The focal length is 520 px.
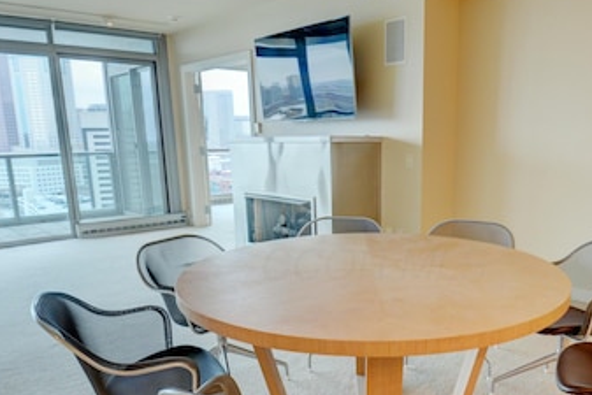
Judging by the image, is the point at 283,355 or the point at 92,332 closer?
the point at 92,332

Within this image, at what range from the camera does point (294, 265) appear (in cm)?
211

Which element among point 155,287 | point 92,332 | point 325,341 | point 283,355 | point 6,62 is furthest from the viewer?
point 6,62

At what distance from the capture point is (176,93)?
7.82 meters

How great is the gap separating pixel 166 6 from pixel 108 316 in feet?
16.0

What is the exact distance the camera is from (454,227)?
9.96 feet

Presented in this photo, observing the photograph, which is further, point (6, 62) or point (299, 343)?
point (6, 62)

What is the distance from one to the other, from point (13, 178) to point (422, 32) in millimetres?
5322

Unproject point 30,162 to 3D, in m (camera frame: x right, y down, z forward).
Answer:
(-3.20, -0.37, 7.08)

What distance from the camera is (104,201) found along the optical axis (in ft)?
24.7

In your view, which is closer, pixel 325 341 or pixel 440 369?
pixel 325 341

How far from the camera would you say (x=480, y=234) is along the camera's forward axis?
295cm

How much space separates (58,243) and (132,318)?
209 inches

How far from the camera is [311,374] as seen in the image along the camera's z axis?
286 cm

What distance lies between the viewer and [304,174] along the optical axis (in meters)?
4.92

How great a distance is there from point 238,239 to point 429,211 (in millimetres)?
2626

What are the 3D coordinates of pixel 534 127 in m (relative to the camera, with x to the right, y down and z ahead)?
(1.95, -0.57, 4.06)

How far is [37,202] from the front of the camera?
23.8ft

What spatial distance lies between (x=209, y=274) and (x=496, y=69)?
131 inches

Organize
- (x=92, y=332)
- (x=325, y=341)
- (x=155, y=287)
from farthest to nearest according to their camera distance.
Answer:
(x=155, y=287) → (x=92, y=332) → (x=325, y=341)

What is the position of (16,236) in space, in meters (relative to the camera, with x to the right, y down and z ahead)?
(-3.40, 0.54, 7.03)

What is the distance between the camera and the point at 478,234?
295cm

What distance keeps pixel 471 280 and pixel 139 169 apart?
661 cm
